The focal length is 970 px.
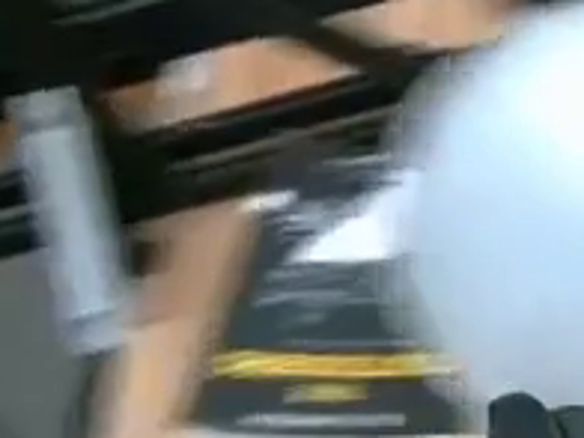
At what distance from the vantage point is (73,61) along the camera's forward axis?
584mm

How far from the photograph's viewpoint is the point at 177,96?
2.438ft

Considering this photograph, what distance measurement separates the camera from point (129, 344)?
56.9 cm

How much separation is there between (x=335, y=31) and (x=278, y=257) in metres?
0.136

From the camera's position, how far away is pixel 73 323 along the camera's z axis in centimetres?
58.6

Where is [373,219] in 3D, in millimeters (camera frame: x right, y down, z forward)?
(47, 0, 539)

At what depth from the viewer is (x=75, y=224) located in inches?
23.05

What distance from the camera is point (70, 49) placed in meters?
0.581

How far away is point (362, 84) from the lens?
0.634m

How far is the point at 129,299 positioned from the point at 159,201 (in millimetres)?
75

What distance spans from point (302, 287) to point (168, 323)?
0.096 meters

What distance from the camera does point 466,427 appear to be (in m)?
0.422

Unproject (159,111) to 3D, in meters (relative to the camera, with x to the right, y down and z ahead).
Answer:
(-0.092, -0.077, 0.737)

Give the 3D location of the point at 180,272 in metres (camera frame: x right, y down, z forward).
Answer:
(-0.064, 0.033, 0.599)

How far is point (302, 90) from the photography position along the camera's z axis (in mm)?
666

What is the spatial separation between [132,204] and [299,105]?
4.86 inches

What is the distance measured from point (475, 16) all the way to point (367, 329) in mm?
302
